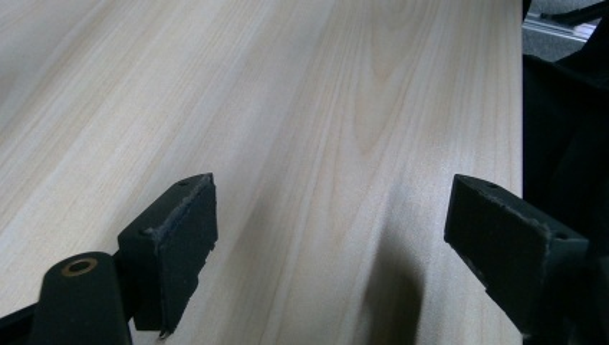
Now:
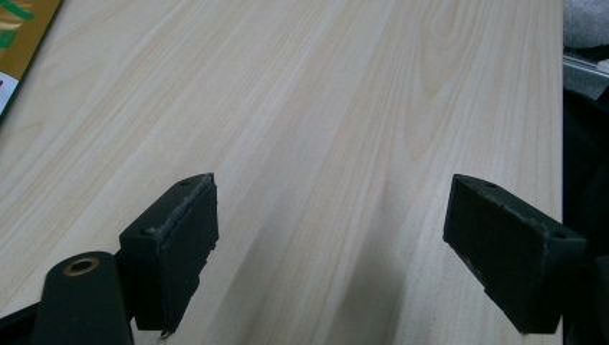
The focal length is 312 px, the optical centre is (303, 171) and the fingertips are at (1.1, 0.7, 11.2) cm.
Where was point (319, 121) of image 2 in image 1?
[260, 118]
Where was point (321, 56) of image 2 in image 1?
[262, 46]
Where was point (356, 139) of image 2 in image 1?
[301, 136]
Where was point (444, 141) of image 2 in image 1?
[397, 130]
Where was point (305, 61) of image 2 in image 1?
[244, 52]
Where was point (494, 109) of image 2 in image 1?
[450, 91]
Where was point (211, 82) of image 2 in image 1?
[141, 84]
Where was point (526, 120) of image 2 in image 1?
[484, 99]
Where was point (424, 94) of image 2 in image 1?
[375, 79]
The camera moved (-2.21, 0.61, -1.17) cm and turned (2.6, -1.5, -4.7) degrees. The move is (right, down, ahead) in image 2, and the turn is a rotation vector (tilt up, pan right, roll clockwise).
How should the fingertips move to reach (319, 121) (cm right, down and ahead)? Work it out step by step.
Match in image 1: (260, 118)
Lens distortion: small
With the camera's turn undone = (260, 118) rotated by (-2.6, 1.5, 4.7) degrees = (272, 130)
Parallax in x = 272 - 319 = -47 px
Pixels from centre = 272 - 303 = -31 px
Depth = (focal length * move right - pixels from centre * move ahead) / parallax = (312 * (-2.21) - (-31) * (-1.17)) / (-47) = (-689.52 - 36.27) / (-47) = -725.79 / (-47) = 15.4 cm
Right of the camera = (x - centre x) * depth / focal length = (319 - 303) * 15.4 / 312 = 0.8 cm
Down from the camera = (y - centre y) * depth / focal length = (121 - 171) * 15.4 / 312 = -2.5 cm
From the fingertips = (right, down, depth) - fingertips = (0.8, -2.5, 15.4) - (1.1, 0.7, 11.2) = (-0.3, -3.2, 4.2) cm
Would closing now pinch that exact spot? no
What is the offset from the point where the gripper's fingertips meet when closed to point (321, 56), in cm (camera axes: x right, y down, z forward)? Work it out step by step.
Match in image 1: (262, 46)
Lens distortion: small
With the camera's turn undone = (262, 46) rotated by (-2.6, 1.5, 4.7) degrees = (280, 60)
Parallax in x = 280 - 321 = -41 px
Pixels from centre = 280 - 303 = -23 px
Depth = (focal length * move right - pixels from centre * move ahead) / parallax = (312 * (-2.21) - (-23) * (-1.17)) / (-41) = (-689.52 - 26.91) / (-41) = -716.43 / (-41) = 17.5 cm
Right of the camera = (x - centre x) * depth / focal length = (321 - 303) * 17.5 / 312 = 1.0 cm
Down from the camera = (y - centre y) * depth / focal length = (56 - 171) * 17.5 / 312 = -6.5 cm
From the fingertips = (right, down, depth) - fingertips = (1.0, -6.5, 17.5) - (1.1, 0.7, 11.2) = (-0.1, -7.2, 6.3) cm
Would closing now pinch that exact spot? no
